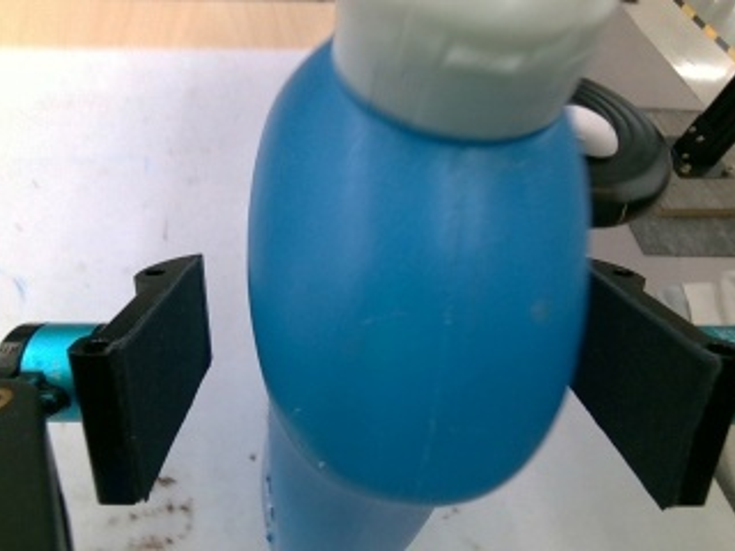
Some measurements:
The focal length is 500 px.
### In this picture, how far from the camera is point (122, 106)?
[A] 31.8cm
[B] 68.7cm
A

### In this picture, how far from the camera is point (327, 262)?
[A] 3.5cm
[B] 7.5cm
B

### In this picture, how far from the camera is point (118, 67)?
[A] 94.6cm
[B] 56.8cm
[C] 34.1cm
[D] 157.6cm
C

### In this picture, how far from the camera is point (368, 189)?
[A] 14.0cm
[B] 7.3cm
B

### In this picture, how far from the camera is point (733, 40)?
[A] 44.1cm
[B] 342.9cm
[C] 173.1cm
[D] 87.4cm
C

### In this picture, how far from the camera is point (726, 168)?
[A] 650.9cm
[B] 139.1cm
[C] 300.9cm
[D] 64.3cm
B

